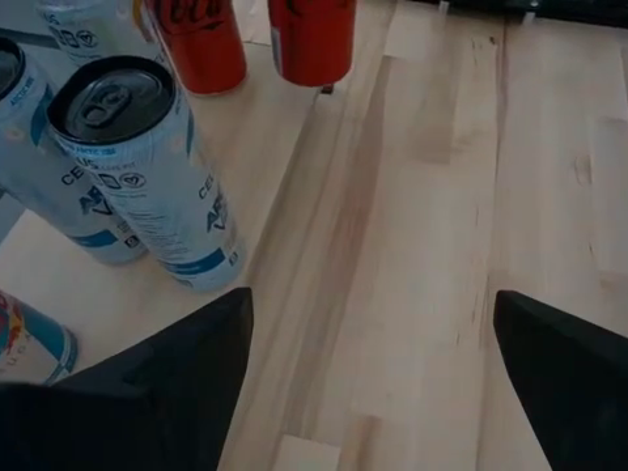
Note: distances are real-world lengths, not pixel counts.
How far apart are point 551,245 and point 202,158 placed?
0.999ft

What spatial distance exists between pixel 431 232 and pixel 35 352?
0.299 meters

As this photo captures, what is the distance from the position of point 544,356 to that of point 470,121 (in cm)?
40.5

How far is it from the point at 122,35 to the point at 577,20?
0.540 meters

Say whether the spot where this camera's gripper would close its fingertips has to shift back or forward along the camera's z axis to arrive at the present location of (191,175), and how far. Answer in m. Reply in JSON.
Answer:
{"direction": "forward", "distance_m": 0.107}

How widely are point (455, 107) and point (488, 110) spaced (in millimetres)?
35

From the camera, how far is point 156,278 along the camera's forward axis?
1.043 ft

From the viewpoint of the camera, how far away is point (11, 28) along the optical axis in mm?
2206

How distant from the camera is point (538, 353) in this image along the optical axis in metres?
0.085

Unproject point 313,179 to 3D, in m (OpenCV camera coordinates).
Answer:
(0.000, -0.054, 0.412)

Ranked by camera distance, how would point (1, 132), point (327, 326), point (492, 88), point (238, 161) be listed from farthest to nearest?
point (492, 88), point (238, 161), point (327, 326), point (1, 132)

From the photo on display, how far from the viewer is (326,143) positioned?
435 millimetres

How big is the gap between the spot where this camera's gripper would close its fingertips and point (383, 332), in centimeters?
23.3

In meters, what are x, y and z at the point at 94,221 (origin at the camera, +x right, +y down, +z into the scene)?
(-0.137, -0.009, 0.277)

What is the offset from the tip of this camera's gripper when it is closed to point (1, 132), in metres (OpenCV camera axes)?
(-0.161, -0.067, 0.097)

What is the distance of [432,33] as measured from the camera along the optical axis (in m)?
0.519

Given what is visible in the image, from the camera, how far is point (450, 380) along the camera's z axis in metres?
0.309

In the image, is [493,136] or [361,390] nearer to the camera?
[361,390]

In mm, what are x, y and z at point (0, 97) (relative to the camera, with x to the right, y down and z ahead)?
(-139, -61, 199)

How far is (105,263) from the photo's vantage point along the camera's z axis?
32.2cm

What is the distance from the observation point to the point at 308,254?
37.1 centimetres

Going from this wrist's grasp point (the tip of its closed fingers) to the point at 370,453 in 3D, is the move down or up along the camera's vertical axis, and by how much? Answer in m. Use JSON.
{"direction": "down", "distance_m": 0.131}

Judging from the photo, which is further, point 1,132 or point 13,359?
point 13,359

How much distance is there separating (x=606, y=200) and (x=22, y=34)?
2.641 metres

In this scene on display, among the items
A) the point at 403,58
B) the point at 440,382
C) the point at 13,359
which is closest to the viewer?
the point at 13,359

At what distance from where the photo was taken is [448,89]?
1.530 feet
